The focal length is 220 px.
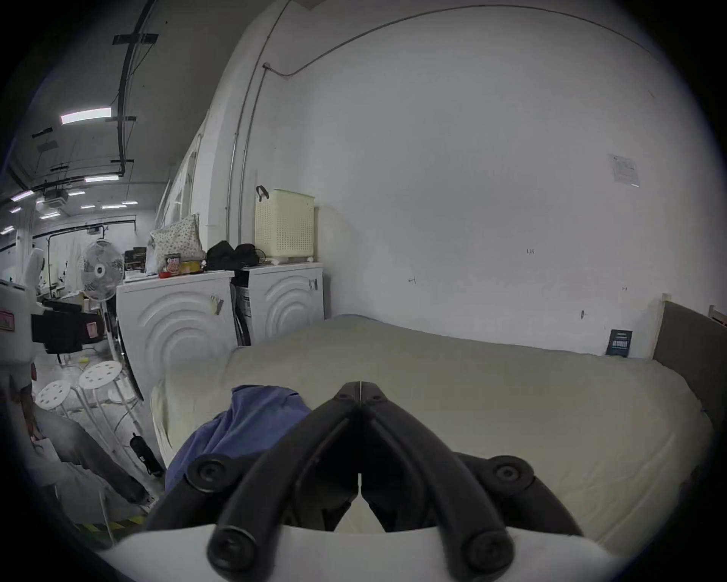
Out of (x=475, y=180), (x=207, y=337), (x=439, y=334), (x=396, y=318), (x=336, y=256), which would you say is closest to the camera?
(x=207, y=337)

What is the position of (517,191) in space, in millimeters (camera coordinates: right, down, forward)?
(769, -498, 822)

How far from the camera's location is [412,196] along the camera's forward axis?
3.765 ft

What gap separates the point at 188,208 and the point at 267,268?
6.975ft

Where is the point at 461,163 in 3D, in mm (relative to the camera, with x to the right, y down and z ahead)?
(532, -693, 956)

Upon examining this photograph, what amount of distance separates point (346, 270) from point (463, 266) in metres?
0.78

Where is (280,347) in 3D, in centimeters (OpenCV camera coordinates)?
(-36.8, 24.5, 88.2)

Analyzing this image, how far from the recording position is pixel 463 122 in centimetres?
88.8

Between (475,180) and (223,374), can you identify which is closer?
(223,374)

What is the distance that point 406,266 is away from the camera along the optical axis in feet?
4.04

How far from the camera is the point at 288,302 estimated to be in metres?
1.21

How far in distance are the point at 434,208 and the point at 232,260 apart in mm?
1115

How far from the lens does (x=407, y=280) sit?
1.24 metres

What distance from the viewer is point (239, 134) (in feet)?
4.77

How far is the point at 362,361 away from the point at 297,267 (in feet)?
2.38

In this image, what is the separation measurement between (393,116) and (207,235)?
5.542 feet

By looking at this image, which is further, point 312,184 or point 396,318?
point 312,184

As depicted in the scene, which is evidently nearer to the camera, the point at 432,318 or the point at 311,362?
the point at 311,362

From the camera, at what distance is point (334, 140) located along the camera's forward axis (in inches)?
54.95

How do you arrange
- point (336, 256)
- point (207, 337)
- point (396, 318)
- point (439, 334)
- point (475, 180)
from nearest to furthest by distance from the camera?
point (207, 337), point (475, 180), point (439, 334), point (396, 318), point (336, 256)

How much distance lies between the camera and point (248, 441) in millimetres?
357

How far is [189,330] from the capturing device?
2.386 ft

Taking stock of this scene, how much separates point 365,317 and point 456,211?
834 millimetres
